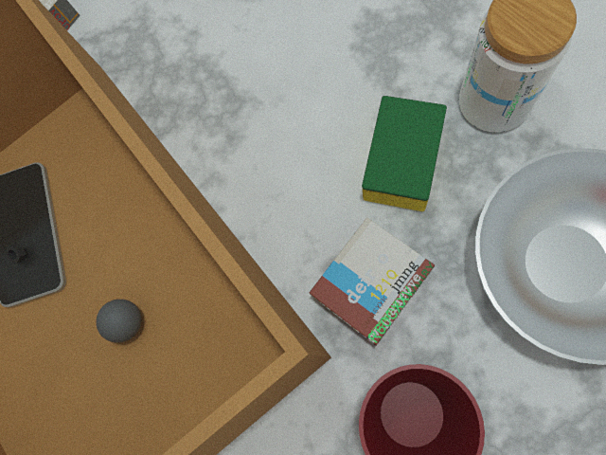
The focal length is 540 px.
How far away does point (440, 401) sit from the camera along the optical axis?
0.451 m

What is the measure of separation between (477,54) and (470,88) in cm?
4.7

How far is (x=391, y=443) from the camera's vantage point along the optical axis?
17.29 inches

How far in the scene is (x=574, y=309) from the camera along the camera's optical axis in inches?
18.06

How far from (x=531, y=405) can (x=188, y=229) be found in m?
0.346

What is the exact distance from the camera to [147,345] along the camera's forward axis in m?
0.504

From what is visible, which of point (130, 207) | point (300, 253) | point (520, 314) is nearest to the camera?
point (520, 314)

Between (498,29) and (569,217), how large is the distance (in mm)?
187

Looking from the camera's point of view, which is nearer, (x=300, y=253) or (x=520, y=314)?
(x=520, y=314)

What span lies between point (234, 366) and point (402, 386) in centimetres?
15.1

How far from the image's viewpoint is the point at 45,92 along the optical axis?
555 mm

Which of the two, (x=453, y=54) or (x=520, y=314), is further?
(x=453, y=54)

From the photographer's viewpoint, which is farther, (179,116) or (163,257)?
(179,116)

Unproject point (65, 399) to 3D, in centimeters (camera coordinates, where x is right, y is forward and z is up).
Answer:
(-22.2, 50.1, -16.1)

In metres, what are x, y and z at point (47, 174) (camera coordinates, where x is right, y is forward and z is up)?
(-0.268, 0.563, 0.055)

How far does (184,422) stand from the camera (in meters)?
0.482

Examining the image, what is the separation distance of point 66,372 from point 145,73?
1.040 feet

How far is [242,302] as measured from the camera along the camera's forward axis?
0.501 metres

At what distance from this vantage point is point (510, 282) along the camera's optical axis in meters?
0.467

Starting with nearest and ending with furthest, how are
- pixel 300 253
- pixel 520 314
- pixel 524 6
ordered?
1. pixel 524 6
2. pixel 520 314
3. pixel 300 253

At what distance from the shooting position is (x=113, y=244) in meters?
0.534

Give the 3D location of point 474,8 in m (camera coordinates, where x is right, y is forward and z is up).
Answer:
(0.175, 0.547, 0.224)

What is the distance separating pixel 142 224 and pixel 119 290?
68 millimetres
